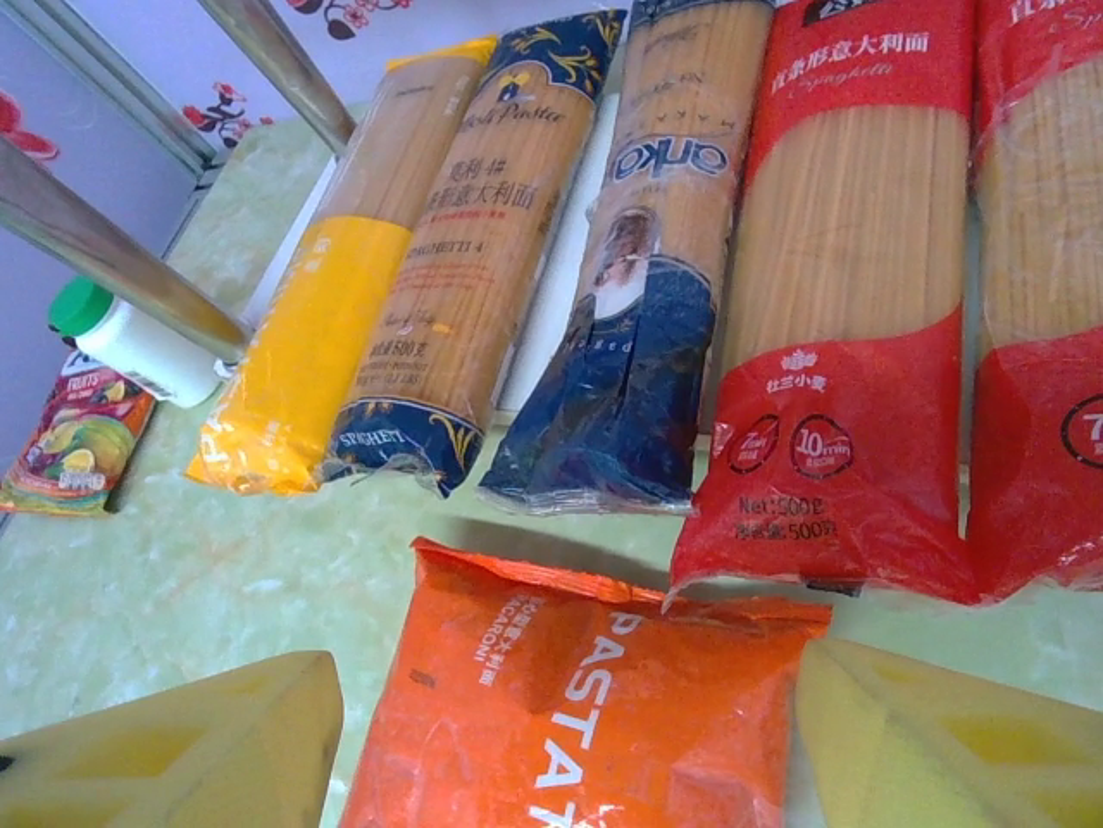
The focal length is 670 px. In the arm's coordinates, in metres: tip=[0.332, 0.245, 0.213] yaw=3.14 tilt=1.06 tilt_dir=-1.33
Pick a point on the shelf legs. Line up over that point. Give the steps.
Shelf legs: at (104, 250)
Going straight down, the gripper lands at: (767, 770)
Error right in the picture ~ -0.245 m
Error up in the picture ~ 0.221 m
Picture right, in the arm's axes = (cos(yaw), sin(yaw)) = (cos(3.14), sin(3.14)) = (-1.000, 0.002)
Picture up, in the arm's axes = (-sin(yaw), cos(yaw)) = (-0.002, -1.000)
Move = error right * picture right + error up * picture up = -0.245 * (-1.000, 0.002) + 0.221 * (-0.002, -1.000) = (0.245, -0.221) m
Goal = tip + move = (0.332, 0.245) + (0.245, -0.221) = (0.577, 0.024) m
Length of the move = sqrt(0.245**2 + (-0.221)**2) = 0.330 m
Already lined up (within 0.02 m)? 0.330 >= 0.02, so no
